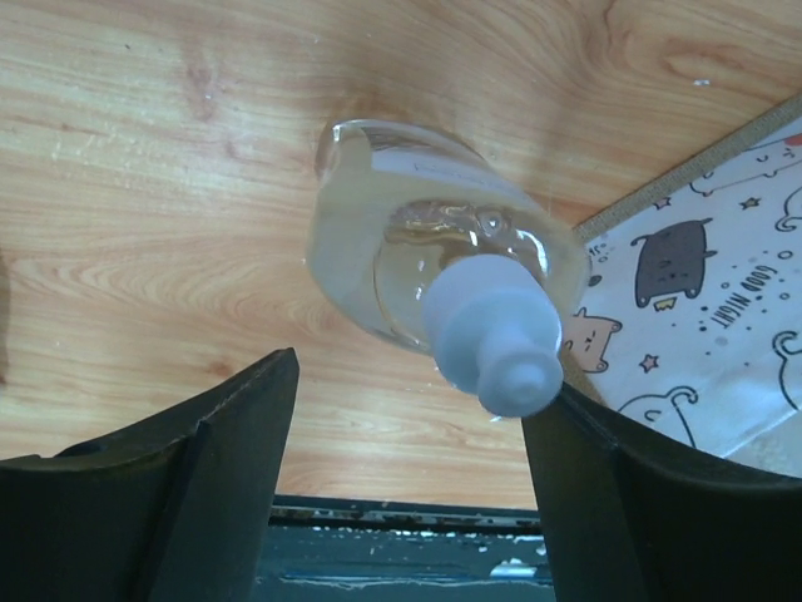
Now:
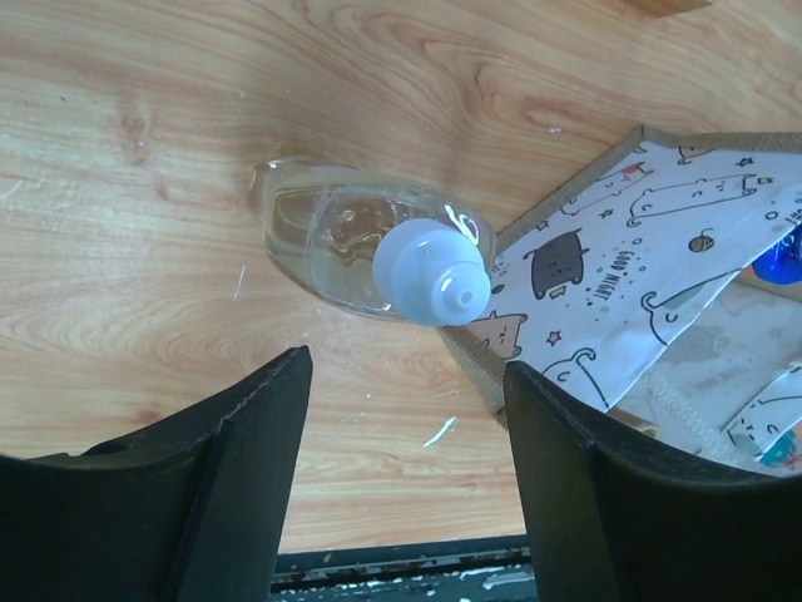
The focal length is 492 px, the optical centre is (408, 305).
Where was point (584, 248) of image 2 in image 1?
[710, 250]
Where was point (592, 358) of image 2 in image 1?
[692, 401]
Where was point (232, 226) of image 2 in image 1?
[302, 188]
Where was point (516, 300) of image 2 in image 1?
[613, 301]
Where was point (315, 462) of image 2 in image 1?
[377, 424]
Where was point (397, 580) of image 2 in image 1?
[451, 534]
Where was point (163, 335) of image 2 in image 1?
[232, 294]
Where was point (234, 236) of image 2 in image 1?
[304, 199]
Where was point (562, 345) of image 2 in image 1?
[657, 375]
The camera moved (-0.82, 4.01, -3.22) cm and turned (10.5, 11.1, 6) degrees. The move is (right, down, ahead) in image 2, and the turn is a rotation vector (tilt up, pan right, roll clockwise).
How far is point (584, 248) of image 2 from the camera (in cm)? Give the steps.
In image 1: (710, 250)
Lens distortion: small
With the camera's turn undone = (710, 250) rotated by (-10.5, -11.1, -6) degrees = (588, 318)
Disparity in y = 318 - 248 = 70 px
Pixels from centre = 318 - 305 = 13 px
Depth = (focal length * move down - pixels from centre * move ahead) / disparity = (492 * 4.01 - 13 * (-3.22)) / 70 = (1972.92 - (-41.86)) / 70 = 2014.78 / 70 = 28.8 cm
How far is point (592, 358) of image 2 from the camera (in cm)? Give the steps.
In image 1: (692, 401)
Lens distortion: small
With the camera's turn undone = (692, 401) rotated by (-10.5, -11.1, -6) degrees = (598, 461)
Disparity in y = 461 - 358 = 103 px
Pixels from centre = 461 - 305 = 156 px
Depth = (focal length * move down - pixels from centre * move ahead) / disparity = (492 * 4.01 - 156 * (-3.22)) / 103 = (1972.92 - (-502.32)) / 103 = 2475.24 / 103 = 24.0 cm
